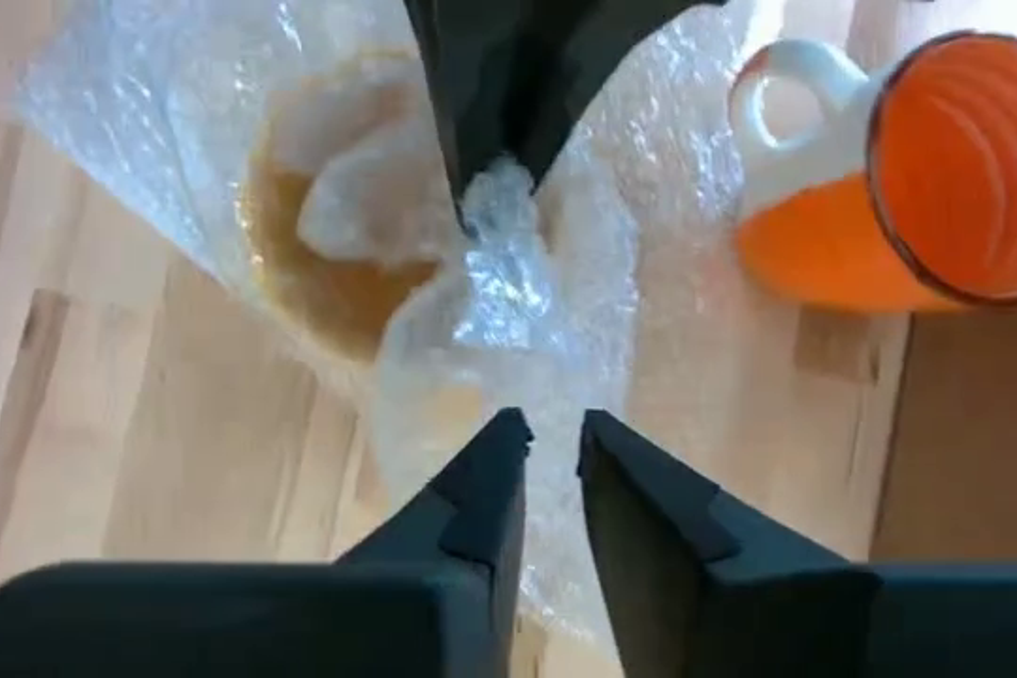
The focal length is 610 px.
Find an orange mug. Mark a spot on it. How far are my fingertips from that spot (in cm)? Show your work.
Where the fingertips would meet: pixel (571, 445), depth ≈ 10.9 cm
Orange mug: pixel (891, 245), depth ≈ 18.5 cm
Ahead = object depth − fingertip depth = 18.5 − 10.9 = 7.6 cm
Right of the fingertips ≈ 10.5 cm
Down from the fingertips ≈ -4.8 cm
Total distance = √(ahead² + right² + down²) = √(7.6² + 10.5² + (-4.8)²) = 13.8 cm
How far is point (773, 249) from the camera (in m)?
0.246
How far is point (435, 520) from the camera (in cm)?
6.6
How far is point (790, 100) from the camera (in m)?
0.268
